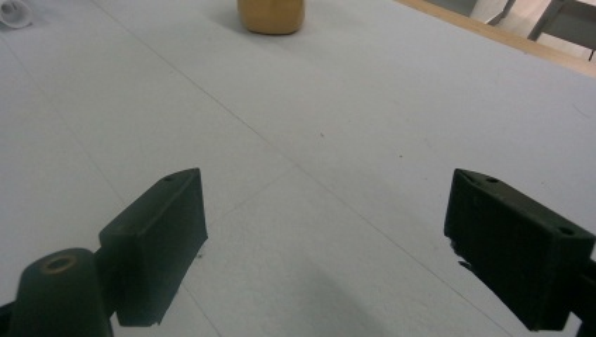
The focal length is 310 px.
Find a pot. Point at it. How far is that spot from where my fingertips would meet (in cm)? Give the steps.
Where the fingertips would meet: at (321, 186), depth: about 11.2 cm
Pot: at (271, 18), depth: about 29.6 cm
Forward = object depth - fingertip depth = 29.6 - 11.2 = 18.4 cm
Right of the fingertips: about -3.4 cm
Down from the fingertips: about -15.2 cm
Distance = sqrt(forward^2 + right^2 + down^2) = sqrt(18.4^2 + (-3.4)^2 + (-15.2)^2) = 24.1 cm
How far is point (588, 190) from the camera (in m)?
0.201
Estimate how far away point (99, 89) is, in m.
0.234
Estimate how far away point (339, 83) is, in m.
0.263
